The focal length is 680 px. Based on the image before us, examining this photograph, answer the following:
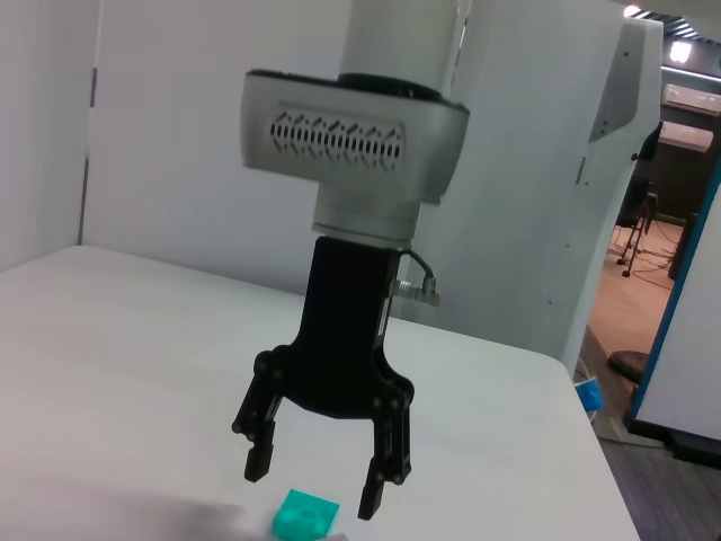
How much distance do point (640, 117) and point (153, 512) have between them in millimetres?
1493

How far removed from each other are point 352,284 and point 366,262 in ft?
0.043

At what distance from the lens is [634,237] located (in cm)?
584.8

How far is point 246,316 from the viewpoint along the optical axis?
702 mm

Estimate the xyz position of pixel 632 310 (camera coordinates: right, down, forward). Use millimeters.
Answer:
(1755, 223, 4348)

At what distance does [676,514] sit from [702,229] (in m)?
0.910

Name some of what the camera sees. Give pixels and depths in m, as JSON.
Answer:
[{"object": "teal block", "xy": [305, 517], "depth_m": 0.385}]

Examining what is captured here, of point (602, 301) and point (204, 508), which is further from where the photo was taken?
point (602, 301)

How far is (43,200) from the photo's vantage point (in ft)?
2.373

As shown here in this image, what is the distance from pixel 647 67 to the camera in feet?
5.098

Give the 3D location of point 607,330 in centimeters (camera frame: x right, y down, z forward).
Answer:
(140.7, 30.9, 382.2)

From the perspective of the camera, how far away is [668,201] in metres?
5.349

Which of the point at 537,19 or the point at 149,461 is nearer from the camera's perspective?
the point at 149,461

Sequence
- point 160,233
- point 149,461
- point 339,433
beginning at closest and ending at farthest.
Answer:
1. point 149,461
2. point 339,433
3. point 160,233

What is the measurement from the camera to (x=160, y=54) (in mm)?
762

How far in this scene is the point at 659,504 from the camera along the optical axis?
216.9cm

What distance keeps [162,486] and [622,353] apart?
10.906ft

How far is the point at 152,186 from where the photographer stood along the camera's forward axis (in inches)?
31.62
